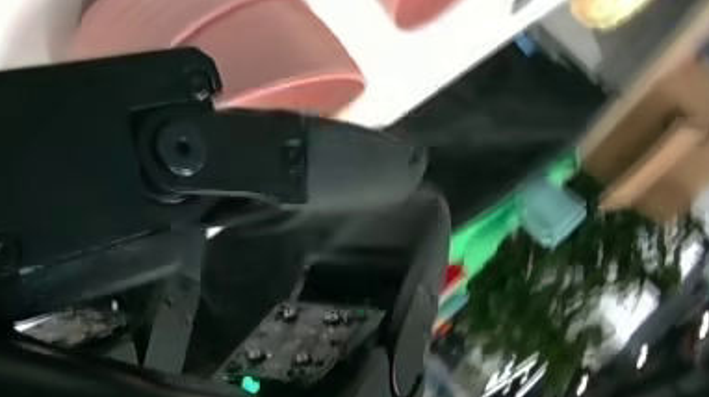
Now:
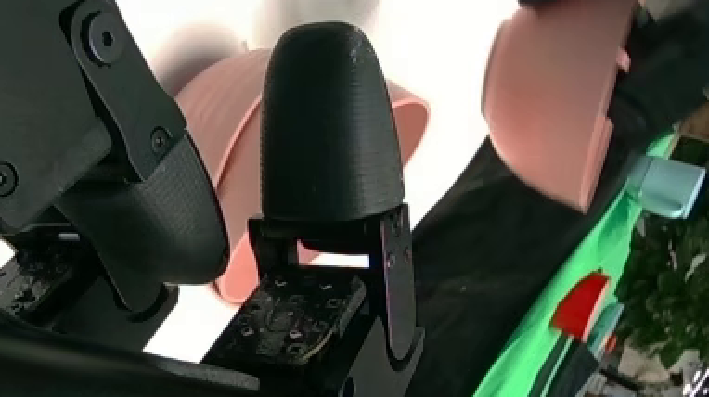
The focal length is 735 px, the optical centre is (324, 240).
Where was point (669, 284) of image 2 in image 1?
[515, 290]
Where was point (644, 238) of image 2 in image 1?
[513, 242]
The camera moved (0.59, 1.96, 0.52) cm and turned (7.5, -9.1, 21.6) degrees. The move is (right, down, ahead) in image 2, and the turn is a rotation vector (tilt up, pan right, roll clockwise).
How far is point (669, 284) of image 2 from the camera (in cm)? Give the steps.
Same point in image 1: (515, 290)
Lens distortion: small
Corrected for the turn = (515, 290) rotated by (-7.5, 9.1, -21.6) degrees = (671, 289)
Shift in y = 289 - 284 = 5 px, too small to triangulate
Depth ≈ 354.5 cm
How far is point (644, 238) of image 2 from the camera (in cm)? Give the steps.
Same point in image 1: (513, 242)
Lens distortion: small
Corrected for the turn = (513, 242) rotated by (-7.5, 9.1, -21.6) degrees = (647, 243)
Shift in y = 243 - 238 = 5 px, too small to triangulate
Depth ≈ 365.4 cm
